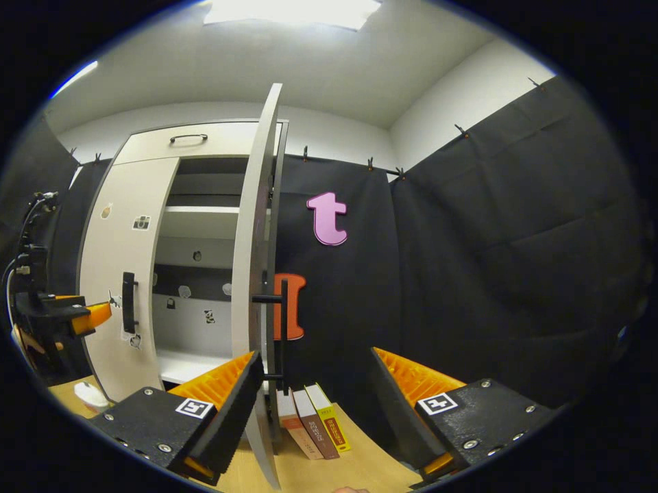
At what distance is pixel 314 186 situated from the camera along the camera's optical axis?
109.5 centimetres

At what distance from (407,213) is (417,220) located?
9.5cm

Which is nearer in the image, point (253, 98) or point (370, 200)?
point (370, 200)

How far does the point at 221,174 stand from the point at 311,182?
0.599 meters

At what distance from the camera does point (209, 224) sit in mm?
533

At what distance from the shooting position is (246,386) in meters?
0.097

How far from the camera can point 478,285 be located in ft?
2.177

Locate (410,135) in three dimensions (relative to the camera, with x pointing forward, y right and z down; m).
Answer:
(1.791, 0.822, -1.227)

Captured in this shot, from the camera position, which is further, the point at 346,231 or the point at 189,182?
the point at 346,231

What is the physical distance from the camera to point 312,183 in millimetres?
1100

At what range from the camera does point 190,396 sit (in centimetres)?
6.7

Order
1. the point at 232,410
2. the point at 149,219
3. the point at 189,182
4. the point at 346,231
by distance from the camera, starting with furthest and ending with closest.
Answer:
the point at 346,231 → the point at 189,182 → the point at 149,219 → the point at 232,410

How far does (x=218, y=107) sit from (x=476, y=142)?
2.330 metres

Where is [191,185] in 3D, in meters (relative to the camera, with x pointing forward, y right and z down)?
(0.606, -0.457, -0.240)

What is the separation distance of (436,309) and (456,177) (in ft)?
2.203

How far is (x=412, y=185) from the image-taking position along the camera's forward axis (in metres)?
1.146

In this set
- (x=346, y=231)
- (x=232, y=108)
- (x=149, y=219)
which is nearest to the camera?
(x=149, y=219)

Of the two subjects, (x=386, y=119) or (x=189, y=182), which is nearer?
(x=189, y=182)

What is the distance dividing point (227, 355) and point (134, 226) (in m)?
0.564

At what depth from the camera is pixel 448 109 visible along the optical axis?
123.8 centimetres

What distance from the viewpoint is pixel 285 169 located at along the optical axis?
1086 millimetres

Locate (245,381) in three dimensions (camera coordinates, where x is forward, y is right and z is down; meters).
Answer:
(0.099, -0.047, 0.090)

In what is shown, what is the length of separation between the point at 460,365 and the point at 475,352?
0.292ft
